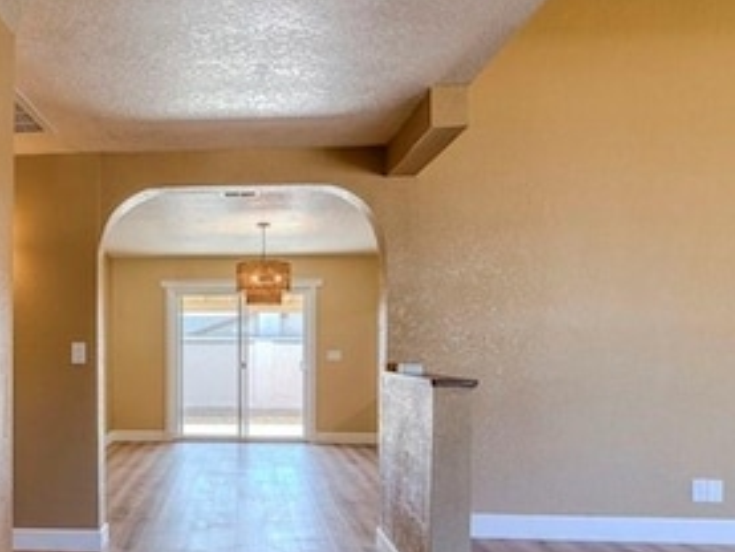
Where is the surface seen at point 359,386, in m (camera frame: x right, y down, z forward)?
(-0.21, 1.46, 8.08)

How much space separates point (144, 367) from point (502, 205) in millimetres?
5319

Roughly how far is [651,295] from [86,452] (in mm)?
3344

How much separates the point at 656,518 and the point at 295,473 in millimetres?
2964

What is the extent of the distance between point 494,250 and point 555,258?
0.34 meters

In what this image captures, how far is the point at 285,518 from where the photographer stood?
415 centimetres

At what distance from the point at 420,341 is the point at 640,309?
47.3 inches

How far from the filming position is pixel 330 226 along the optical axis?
20.9ft

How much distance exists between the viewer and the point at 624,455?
3.87 m

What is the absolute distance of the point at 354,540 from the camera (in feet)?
12.3

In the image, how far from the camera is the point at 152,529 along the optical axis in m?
3.67

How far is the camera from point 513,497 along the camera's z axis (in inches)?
145

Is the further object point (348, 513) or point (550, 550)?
point (348, 513)

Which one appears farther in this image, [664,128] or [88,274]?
[664,128]

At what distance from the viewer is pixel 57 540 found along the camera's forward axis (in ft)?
10.1

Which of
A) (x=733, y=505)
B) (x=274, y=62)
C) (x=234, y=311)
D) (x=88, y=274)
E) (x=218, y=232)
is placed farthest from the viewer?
(x=234, y=311)

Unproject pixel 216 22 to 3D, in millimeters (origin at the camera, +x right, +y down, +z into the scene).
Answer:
(-557, -882, 2172)

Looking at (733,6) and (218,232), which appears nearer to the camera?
(733,6)

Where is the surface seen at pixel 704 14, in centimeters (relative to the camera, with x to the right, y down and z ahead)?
(168, -138, 421)

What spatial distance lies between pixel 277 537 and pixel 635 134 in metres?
3.11

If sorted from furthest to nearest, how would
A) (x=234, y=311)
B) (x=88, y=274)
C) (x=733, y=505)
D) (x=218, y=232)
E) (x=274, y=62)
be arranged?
(x=234, y=311) > (x=218, y=232) > (x=733, y=505) > (x=88, y=274) > (x=274, y=62)

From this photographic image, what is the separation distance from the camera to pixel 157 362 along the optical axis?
7.51 meters

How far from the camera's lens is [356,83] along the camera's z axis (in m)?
2.84
